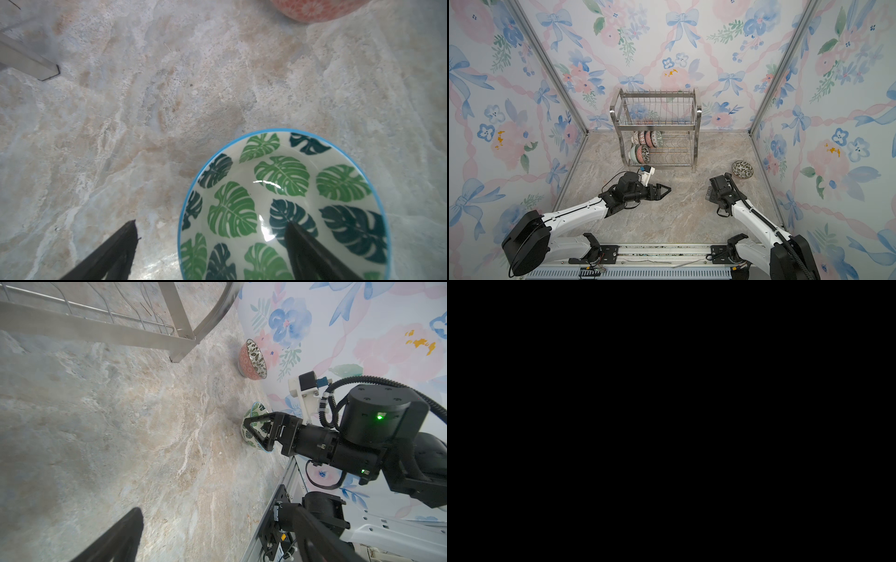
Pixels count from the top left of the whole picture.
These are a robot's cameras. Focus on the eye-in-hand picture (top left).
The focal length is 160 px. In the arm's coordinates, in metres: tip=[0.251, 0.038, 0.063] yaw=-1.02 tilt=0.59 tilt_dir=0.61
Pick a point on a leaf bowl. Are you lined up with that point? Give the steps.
Leaf bowl: pixel (285, 184)
Going straight down, the gripper lands at: (210, 215)
Gap right in the picture: about 0.064 m
Gap up in the picture: about 0.018 m
Picture right, in the arm's axes = (cos(yaw), sin(yaw)) = (cos(-1.02), sin(-1.02)) = (0.523, -0.852)
Picture up, in the arm's axes = (-sin(yaw), cos(yaw)) = (0.852, 0.523)
Move = gap right * picture right + gap up * picture up = 0.064 * (0.523, -0.852) + 0.018 * (0.852, 0.523) = (0.049, -0.045) m
Target = tip + move = (0.251, 0.038) + (0.049, -0.045) = (0.300, -0.007) m
Length of the move = sqrt(0.049^2 + (-0.045)^2) = 0.067 m
Lined up (within 0.02 m)? 0.067 >= 0.02, so no
